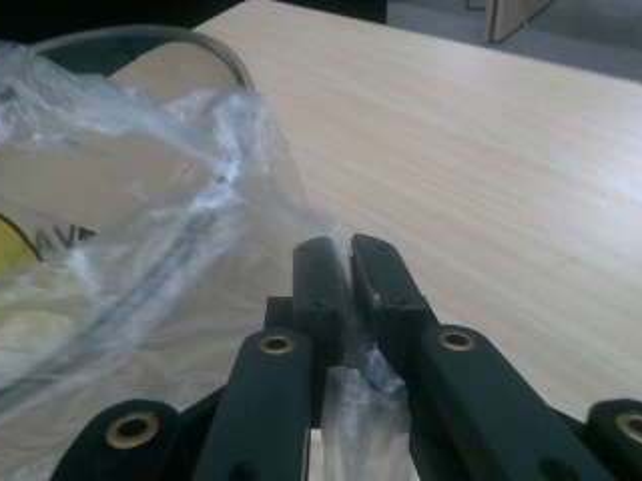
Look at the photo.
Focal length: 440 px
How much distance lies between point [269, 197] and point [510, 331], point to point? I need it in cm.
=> 14.8 centimetres.
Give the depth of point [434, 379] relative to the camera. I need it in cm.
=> 6.7 centimetres.
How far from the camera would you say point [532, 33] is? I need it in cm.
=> 162.5 centimetres.
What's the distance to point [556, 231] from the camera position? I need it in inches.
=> 10.4 inches.
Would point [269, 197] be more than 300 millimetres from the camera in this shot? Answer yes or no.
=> No.
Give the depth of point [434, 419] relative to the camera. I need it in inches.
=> 2.8 inches.
